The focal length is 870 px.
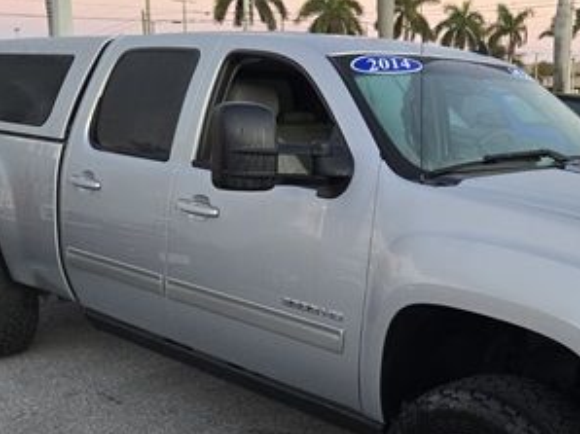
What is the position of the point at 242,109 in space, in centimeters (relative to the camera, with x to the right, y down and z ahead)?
(-15, -35, 292)

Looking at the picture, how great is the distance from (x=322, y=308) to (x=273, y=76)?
1213 mm

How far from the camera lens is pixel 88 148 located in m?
4.33

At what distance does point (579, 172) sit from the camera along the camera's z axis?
308cm

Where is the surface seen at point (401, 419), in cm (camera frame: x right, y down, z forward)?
(35, 64, 269)

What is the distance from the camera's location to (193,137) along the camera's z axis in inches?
147

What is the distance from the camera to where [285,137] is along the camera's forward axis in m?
3.79

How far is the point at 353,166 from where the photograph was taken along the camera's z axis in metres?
3.03

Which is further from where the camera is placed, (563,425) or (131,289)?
(131,289)

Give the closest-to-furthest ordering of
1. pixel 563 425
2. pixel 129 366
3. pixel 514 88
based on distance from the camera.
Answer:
pixel 563 425 → pixel 514 88 → pixel 129 366

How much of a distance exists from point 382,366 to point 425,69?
135 cm

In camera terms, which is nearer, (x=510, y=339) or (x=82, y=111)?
(x=510, y=339)

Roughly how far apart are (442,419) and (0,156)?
323 centimetres

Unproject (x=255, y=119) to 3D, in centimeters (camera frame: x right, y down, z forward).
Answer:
(-11, -32, 290)

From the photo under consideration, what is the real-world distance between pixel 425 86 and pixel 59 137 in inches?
78.4

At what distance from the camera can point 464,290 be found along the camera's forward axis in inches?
100

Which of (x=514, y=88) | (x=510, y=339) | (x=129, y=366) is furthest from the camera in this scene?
(x=129, y=366)

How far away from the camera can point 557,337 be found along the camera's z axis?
2273mm

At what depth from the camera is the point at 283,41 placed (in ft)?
11.8

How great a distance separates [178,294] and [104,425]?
3.29ft

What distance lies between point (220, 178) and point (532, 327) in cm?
118

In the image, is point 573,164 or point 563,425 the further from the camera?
point 573,164

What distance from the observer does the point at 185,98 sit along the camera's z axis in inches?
152
